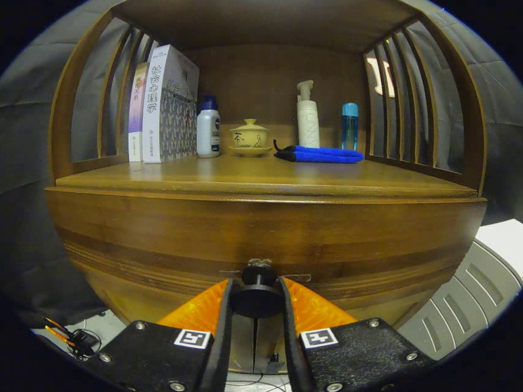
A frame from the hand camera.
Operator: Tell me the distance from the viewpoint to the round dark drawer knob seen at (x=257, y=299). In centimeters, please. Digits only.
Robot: 11.4
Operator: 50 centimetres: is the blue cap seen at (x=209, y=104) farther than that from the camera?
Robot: No.
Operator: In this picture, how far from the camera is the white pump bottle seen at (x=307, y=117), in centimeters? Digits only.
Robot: 37.5
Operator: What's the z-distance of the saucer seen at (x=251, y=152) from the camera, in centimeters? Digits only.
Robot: 36.7
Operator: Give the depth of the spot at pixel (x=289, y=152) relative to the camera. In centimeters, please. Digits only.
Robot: 32.7
